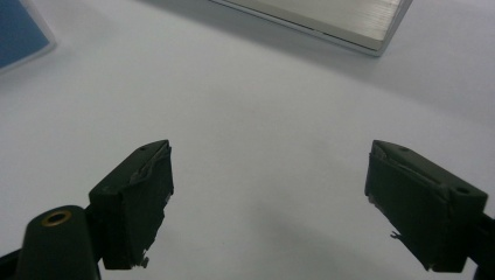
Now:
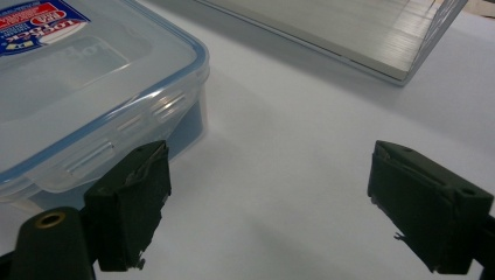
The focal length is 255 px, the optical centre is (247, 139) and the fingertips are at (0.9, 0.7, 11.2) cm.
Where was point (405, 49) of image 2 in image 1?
[379, 17]
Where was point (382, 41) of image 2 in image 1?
[355, 10]
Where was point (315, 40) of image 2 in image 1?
[286, 15]
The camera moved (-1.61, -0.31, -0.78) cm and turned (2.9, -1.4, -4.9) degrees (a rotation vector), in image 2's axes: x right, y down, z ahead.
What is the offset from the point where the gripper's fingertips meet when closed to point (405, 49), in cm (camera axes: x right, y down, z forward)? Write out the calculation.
Match in image 1: (379, 17)
Lens distortion: small
Corrected for the turn = (379, 17) rotated by (-2.9, 1.4, 4.9) degrees = (393, 43)
Shift in x = 393 − 405 = -12 px
Pixels from centre = 393 − 247 = 146 px
Depth = (focal length × move right − pixels from centre × move ahead) / shift = (255 × (-1.61) − 146 × (-0.78)) / (-12) = (-410.55 − (-113.88)) / (-12) = -296.67 / (-12) = 24.7 cm
Right of the camera ≈ 15.5 cm
Down from the camera ≈ -8.9 cm
Offset = (right, down, depth) − fingertips = (15.5, -8.9, 24.7) − (0.9, 0.7, 11.2) = (14.6, -9.6, 13.5) cm
Between the fingers? no
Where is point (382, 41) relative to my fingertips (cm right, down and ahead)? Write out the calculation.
Match in image 1: (355, 10)
Lens distortion: small
Corrected for the turn = (355, 10) rotated by (-2.9, 1.4, 4.9) degrees = (370, 34)
Shift in x = 370 − 382 = -12 px
Pixels from centre = 370 − 247 = 123 px
Depth = (focal length × move right − pixels from centre × move ahead) / shift = (255 × (-1.61) − 123 × (-0.78)) / (-12) = (-410.55 − (-95.94)) / (-12) = -314.61 / (-12) = 26.2 cm
Right of the camera ≈ 14.1 cm
Down from the camera ≈ -10.2 cm
Offset = (right, down, depth) − fingertips = (14.1, -10.2, 26.2) − (0.9, 0.7, 11.2) = (13.2, -10.9, 15.0) cm
Between the fingers? no
